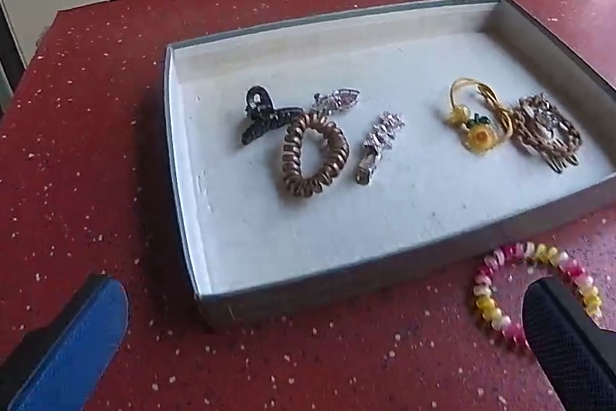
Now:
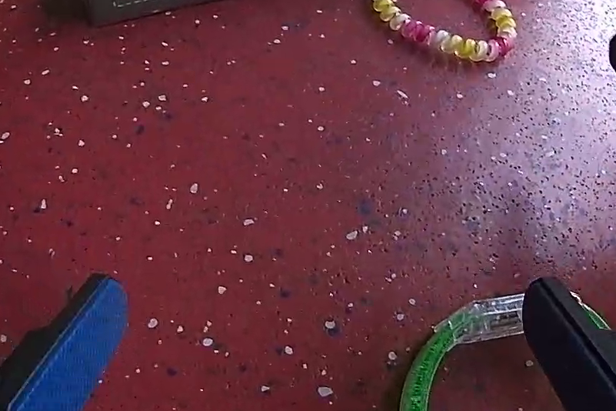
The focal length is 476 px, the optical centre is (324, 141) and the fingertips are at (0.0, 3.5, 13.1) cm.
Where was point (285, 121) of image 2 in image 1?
out of view
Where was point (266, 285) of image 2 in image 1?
out of view
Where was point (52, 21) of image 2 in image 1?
[166, 314]
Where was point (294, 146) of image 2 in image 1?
out of view
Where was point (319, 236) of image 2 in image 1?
out of view
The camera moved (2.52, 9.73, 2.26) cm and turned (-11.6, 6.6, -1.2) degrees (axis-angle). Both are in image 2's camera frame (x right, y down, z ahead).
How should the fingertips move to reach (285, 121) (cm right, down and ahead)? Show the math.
Same point in image 1: out of view, so can't triangulate
Depth by eye ≈ 17.4 cm
Right of the camera = (x − centre x) × depth / focal length = (285 − 324) × 17.4 / 476 = -1.4 cm
Down from the camera = (y − centre y) × depth / focal length = (121 − 141) × 17.4 / 476 = -0.7 cm
From the fingertips = (right, down, depth) − fingertips = (-1.4, -0.7, 17.4) − (0.0, 3.5, 13.1) = (-1.4, -4.2, 4.3) cm
Is that point where the fingertips would close? no
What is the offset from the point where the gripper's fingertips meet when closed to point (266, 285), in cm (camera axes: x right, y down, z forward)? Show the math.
Same point in image 1: out of view, so can't triangulate
Depth by eye ≈ 13.8 cm
Right of the camera = (x − centre x) × depth / focal length = (266 − 324) × 13.8 / 476 = -1.7 cm
Down from the camera = (y − centre y) × depth / focal length = (285 − 141) × 13.8 / 476 = 4.2 cm
From the fingertips = (right, down, depth) − fingertips = (-1.7, 4.2, 13.8) − (0.0, 3.5, 13.1) = (-1.7, 0.7, 0.7) cm
Is that point where the fingertips would close? maybe
